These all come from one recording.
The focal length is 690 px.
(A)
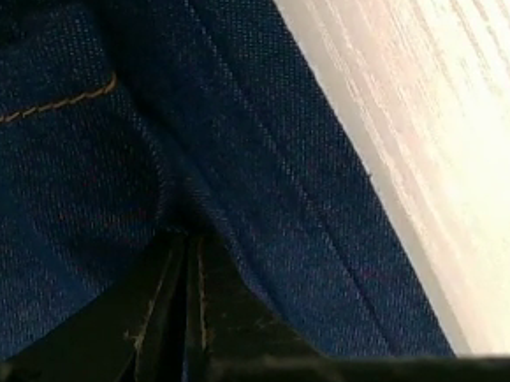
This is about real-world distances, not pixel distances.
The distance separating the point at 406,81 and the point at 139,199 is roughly 5.8 centimetres.
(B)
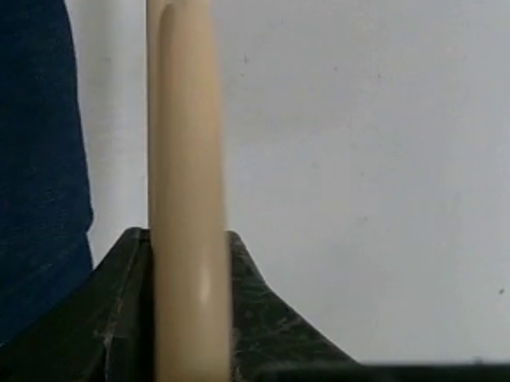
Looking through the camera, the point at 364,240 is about 34.9 centimetres away.
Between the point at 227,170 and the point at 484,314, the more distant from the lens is the point at 484,314.
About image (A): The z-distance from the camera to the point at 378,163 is 14.3 centimetres.
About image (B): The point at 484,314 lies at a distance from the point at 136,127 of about 25.2 centimetres.
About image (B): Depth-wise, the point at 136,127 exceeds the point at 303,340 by 18.2 centimetres.
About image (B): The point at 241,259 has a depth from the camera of 12.3 centimetres.
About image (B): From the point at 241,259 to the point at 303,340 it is 3.8 centimetres.
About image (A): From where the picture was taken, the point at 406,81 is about 13.5 centimetres away.
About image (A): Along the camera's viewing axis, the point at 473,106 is 13.7 centimetres out.
